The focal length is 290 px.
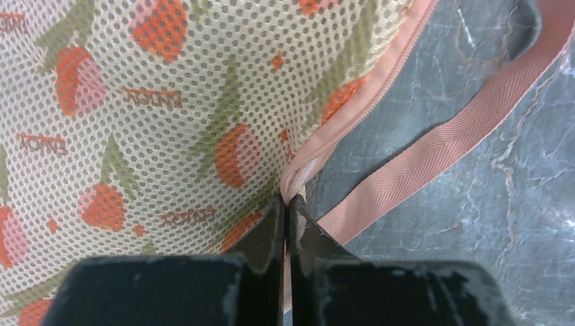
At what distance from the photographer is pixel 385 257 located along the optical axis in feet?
0.562

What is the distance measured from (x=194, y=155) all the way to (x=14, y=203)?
0.280 ft

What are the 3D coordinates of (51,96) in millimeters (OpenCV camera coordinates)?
(-96, -27, 116)

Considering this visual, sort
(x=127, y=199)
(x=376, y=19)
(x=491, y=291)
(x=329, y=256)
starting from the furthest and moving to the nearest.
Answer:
(x=127, y=199) → (x=376, y=19) → (x=329, y=256) → (x=491, y=291)

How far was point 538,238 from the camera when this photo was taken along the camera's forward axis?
0.151 m

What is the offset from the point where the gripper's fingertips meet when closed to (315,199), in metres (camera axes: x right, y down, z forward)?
(0.015, 0.002, 0.018)

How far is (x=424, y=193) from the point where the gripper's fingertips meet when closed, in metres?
0.072

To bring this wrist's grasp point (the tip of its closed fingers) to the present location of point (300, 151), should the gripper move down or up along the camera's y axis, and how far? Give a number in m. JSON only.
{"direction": "up", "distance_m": 0.024}

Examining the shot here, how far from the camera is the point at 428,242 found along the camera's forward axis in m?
0.163

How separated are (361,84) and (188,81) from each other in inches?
2.51

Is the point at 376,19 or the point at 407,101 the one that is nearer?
the point at 376,19

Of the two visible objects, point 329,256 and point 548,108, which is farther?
point 548,108

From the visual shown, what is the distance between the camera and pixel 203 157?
122 millimetres

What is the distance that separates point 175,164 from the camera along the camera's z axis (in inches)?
4.78

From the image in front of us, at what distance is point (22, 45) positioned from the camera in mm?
114

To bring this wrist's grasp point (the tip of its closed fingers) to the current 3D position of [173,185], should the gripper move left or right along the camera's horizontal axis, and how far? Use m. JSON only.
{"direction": "left", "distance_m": 0.049}

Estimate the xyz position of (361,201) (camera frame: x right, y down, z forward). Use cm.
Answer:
(3.8, 2.0, 16.0)

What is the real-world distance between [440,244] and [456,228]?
0.013m

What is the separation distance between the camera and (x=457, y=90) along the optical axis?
136mm

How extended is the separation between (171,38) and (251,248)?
7.7 centimetres

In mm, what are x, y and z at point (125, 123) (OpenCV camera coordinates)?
(-65, -16, 114)

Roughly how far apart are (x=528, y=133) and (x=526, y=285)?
87 millimetres

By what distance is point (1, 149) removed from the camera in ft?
0.411

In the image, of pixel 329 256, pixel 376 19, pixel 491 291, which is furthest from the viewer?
pixel 376 19

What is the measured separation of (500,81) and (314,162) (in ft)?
0.300

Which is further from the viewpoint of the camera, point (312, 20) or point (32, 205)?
point (32, 205)

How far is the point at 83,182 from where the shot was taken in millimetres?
123
